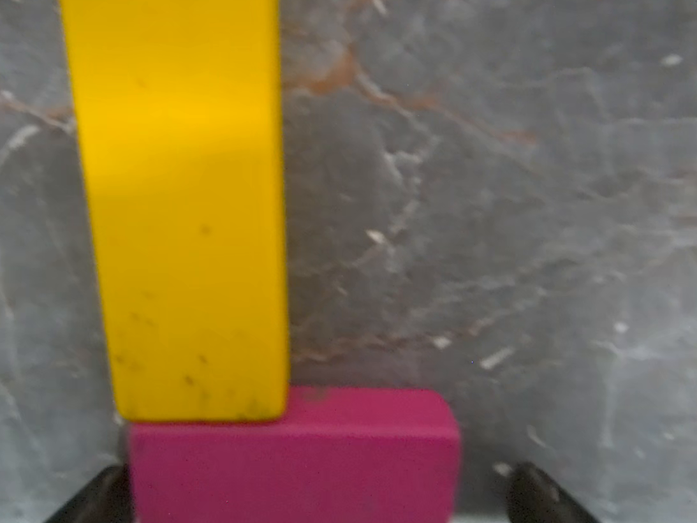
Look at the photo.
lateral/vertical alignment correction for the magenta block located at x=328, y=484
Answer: Left: 0.002 meters / up: 0.015 meters
